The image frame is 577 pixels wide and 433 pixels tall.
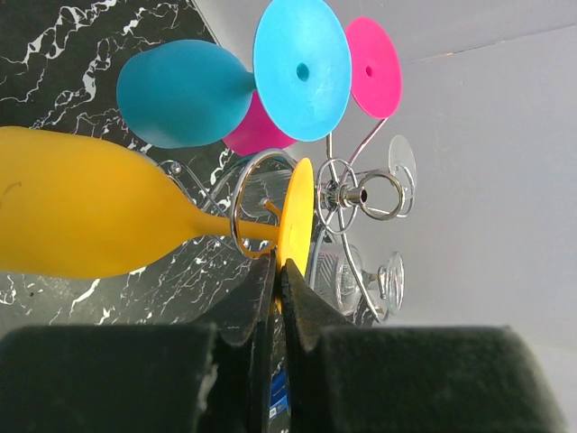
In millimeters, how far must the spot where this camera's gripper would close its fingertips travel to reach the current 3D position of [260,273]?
29

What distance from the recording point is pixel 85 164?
0.555 ft

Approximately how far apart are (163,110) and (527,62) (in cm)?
47.5

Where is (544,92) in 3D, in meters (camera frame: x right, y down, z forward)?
(0.356, -0.172, 0.474)

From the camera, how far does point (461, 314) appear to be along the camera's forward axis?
93.9 centimetres

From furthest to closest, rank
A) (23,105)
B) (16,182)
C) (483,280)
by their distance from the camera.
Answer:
(483,280) > (23,105) > (16,182)

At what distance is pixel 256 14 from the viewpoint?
553 millimetres

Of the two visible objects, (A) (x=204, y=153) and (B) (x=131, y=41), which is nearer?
(B) (x=131, y=41)

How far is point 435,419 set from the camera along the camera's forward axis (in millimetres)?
28

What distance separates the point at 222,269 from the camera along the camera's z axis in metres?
0.60

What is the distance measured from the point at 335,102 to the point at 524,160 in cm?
49.8

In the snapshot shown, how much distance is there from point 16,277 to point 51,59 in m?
0.24

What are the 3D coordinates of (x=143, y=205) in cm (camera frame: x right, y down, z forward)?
(-6.8, -0.7, 17.3)

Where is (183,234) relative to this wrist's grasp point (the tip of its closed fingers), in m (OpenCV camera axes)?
(-0.049, -0.011, 0.031)

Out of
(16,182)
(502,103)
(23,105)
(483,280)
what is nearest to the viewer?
(16,182)

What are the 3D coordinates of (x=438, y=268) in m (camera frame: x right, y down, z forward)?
(0.373, 0.118, 0.837)

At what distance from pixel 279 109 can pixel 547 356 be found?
101.1 centimetres

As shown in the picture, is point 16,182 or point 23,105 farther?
point 23,105

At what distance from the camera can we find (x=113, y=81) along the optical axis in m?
0.45

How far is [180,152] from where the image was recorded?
0.53 metres

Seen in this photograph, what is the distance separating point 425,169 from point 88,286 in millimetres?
573

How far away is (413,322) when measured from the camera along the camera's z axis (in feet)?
3.53

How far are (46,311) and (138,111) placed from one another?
0.27m

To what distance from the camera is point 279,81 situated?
17.7cm

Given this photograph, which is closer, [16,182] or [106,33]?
[16,182]

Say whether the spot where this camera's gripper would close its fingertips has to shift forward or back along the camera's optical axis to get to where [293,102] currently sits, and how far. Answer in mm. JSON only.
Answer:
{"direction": "forward", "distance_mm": 36}

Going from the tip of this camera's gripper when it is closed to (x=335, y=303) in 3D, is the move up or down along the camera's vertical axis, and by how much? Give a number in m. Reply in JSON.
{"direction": "down", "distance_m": 0.057}
